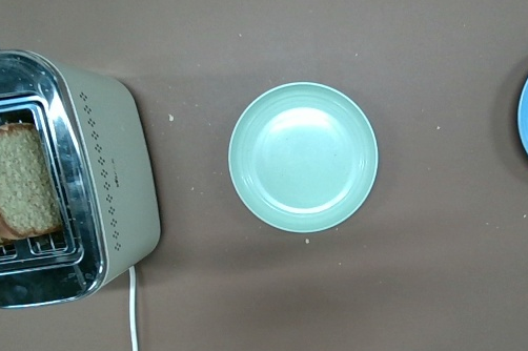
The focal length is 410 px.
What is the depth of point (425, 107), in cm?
55.2
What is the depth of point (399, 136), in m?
0.56
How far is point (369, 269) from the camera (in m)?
0.59
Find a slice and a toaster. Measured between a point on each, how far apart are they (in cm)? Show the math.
Slice: pixel (14, 199), depth ≈ 36.9 cm
Toaster: pixel (82, 110), depth ≈ 40.3 cm
Offset in the image plane ≈ 10.0 cm
Depth offset = 40.3 - 36.9 = 3.4 cm
Total distance = √(offset in the image plane² + depth offset²) = √(10.0² + 3.4²) = 10.6 cm
